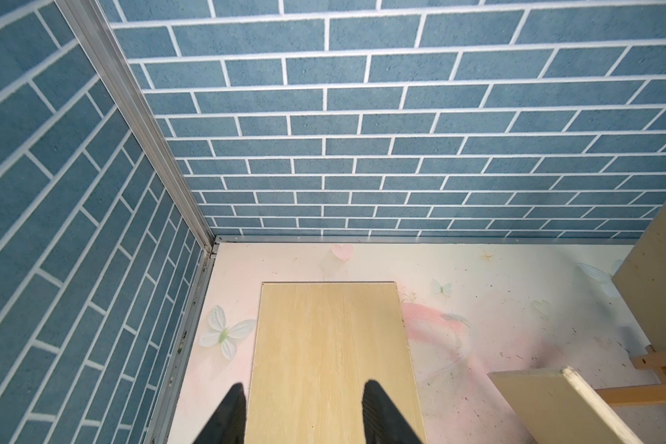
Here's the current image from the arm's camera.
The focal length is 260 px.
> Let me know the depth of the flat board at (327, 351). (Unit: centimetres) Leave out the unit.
50.0
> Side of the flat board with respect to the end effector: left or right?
right
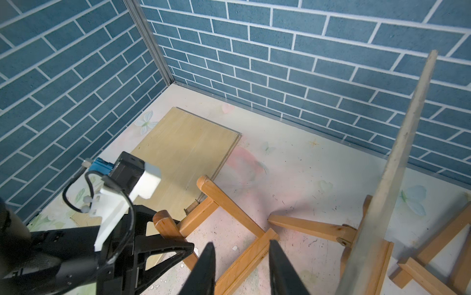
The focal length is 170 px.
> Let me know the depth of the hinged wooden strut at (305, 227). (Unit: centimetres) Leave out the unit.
30.8
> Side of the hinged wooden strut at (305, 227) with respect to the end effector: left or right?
right
